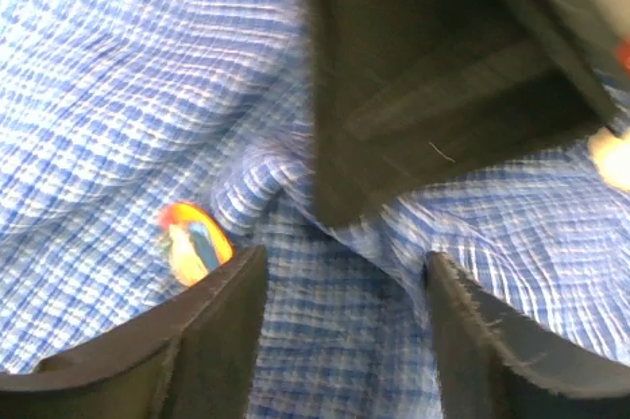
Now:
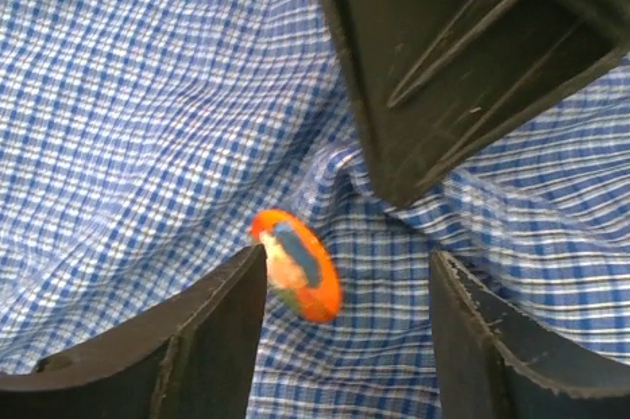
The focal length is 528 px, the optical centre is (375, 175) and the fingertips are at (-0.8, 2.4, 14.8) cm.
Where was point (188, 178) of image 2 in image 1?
[88, 149]
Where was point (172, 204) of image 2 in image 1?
[66, 176]
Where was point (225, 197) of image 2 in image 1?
[132, 174]
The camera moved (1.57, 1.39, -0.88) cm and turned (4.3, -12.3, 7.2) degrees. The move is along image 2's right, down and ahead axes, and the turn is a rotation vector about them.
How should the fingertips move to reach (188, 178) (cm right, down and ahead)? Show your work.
Match in image 1: (88, 149)
Lens distortion: small
Without the rotation = (88, 149) rotated by (-4.3, 12.3, -7.2) degrees = (222, 216)
Disparity in y = 216 - 178 = 38 px
Pixels from centre = 216 - 175 = 41 px
Depth = (focal length * move down - pixels from centre * move ahead) / disparity = (528 * 1.39 - 41 * (-0.88)) / 38 = (733.92 - (-36.08)) / 38 = 770 / 38 = 20.3 cm
Right of the camera = (x - centre x) * depth / focal length = (188 - 375) * 20.3 / 528 = -7.2 cm
Down from the camera = (y - centre y) * depth / focal length = (178 - 175) * 20.3 / 528 = 0.1 cm
From the fingertips = (right, down, depth) - fingertips = (-7.2, 0.1, 20.3) - (-0.8, 2.4, 14.8) = (-6.4, -2.3, 5.5) cm
Is that point where the fingertips would close? no
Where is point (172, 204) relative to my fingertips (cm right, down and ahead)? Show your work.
Match in image 1: (66, 176)
Lens distortion: small
Without the rotation = (66, 176) rotated by (-4.3, 12.3, -7.2) degrees = (206, 243)
Disparity in y = 243 - 204 = 39 px
Pixels from centre = 243 - 175 = 68 px
Depth = (focal length * move down - pixels from centre * move ahead) / disparity = (528 * 1.39 - 68 * (-0.88)) / 39 = (733.92 - (-59.84)) / 39 = 793.76 / 39 = 20.4 cm
Right of the camera = (x - centre x) * depth / focal length = (172 - 375) * 20.4 / 528 = -7.8 cm
Down from the camera = (y - centre y) * depth / focal length = (204 - 175) * 20.4 / 528 = 1.1 cm
From the fingertips = (right, down, depth) - fingertips = (-7.8, 1.1, 20.4) - (-0.8, 2.4, 14.8) = (-7.0, -1.3, 5.6) cm
Is that point where the fingertips would close? no
